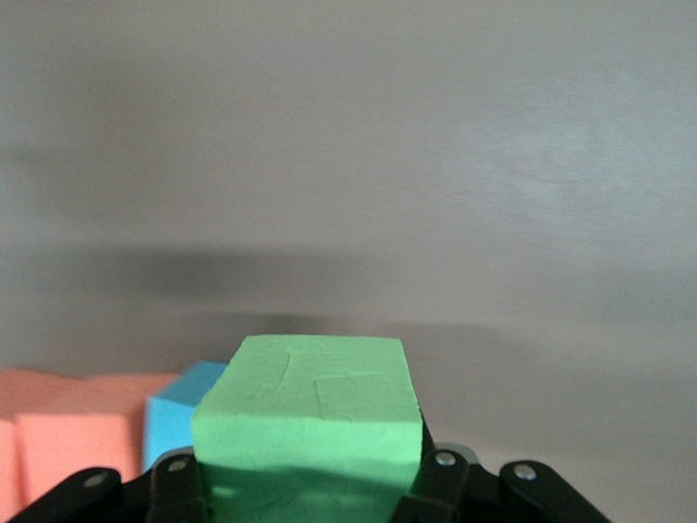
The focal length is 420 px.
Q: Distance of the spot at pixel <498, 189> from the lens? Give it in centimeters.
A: Maybe 23.8 cm.
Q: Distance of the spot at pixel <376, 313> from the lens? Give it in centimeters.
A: Maybe 25.3 cm.
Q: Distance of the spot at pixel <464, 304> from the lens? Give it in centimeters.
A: Maybe 24.7 cm.
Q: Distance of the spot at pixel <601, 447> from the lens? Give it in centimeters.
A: Maybe 24.8 cm.
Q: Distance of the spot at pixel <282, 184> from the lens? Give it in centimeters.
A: Maybe 25.0 cm.
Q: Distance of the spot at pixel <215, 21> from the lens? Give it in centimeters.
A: Maybe 24.3 cm.
